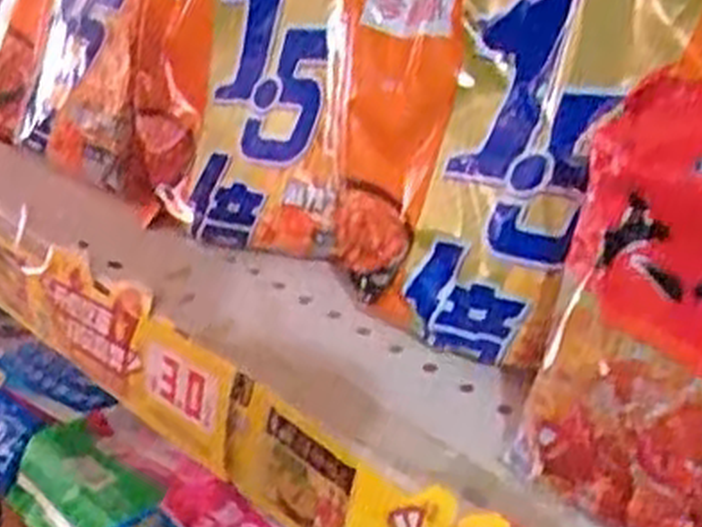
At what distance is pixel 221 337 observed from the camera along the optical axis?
0.428 metres

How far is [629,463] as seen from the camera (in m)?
0.309

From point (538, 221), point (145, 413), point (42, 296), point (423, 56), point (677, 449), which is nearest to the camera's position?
point (677, 449)

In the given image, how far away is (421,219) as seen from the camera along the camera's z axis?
395 mm

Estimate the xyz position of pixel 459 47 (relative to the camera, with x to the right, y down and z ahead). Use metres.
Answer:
(0.040, -0.081, 0.387)

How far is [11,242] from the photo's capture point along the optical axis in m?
0.534

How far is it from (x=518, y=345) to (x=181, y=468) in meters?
0.482

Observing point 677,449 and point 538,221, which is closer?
point 677,449

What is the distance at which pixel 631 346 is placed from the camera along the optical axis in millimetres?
304

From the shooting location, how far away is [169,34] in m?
0.496

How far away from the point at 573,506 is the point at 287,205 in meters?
0.193

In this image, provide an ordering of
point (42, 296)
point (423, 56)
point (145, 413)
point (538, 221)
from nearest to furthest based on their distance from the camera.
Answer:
point (538, 221) → point (423, 56) → point (145, 413) → point (42, 296)

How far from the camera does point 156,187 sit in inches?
19.64

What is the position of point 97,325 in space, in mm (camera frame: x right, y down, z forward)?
(-120, 29, 477)

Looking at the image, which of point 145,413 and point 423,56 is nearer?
point 423,56

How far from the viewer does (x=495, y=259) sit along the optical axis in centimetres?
37.5

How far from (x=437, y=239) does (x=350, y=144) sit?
0.060m

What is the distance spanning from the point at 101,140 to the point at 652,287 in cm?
32.4

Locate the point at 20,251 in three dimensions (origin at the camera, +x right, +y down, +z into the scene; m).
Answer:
(-0.174, -0.006, 0.525)

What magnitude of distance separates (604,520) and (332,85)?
0.677 ft

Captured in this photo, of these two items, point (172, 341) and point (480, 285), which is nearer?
point (480, 285)

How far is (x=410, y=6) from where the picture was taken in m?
0.400

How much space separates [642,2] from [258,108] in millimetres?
176
